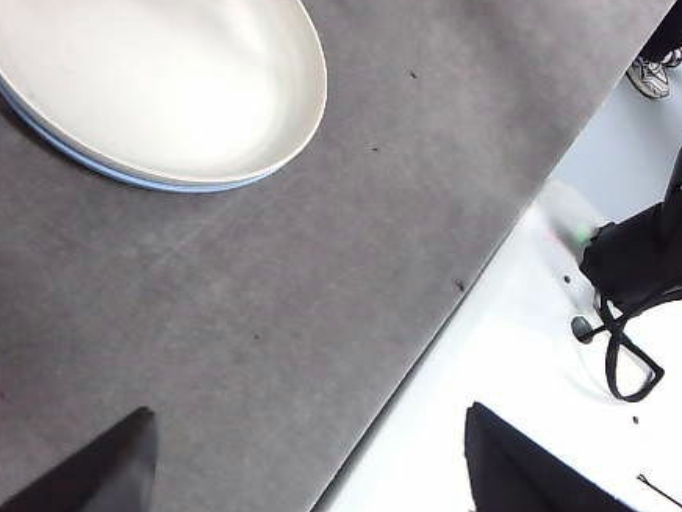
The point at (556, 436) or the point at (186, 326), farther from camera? the point at (556, 436)
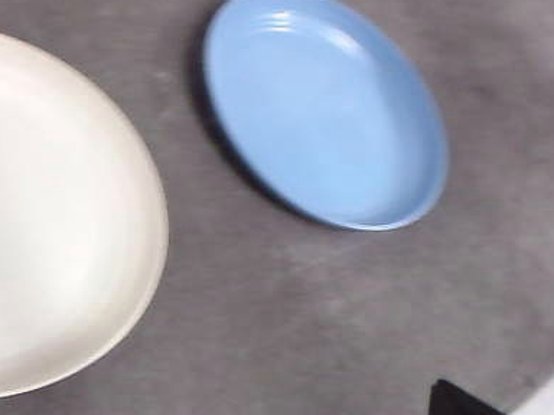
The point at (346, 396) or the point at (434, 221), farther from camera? the point at (434, 221)
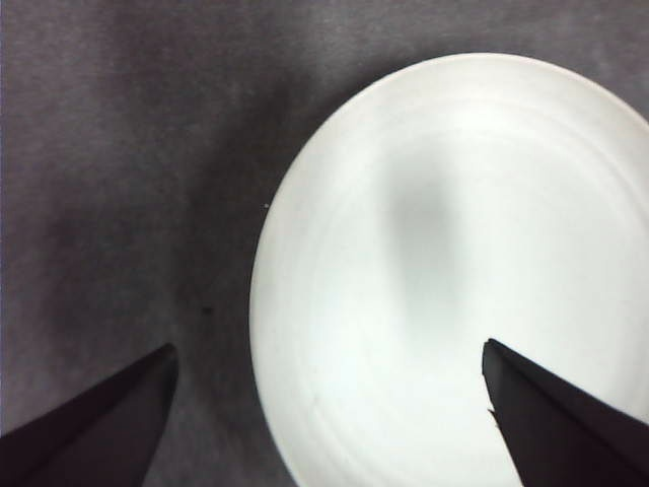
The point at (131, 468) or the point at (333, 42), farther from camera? the point at (333, 42)
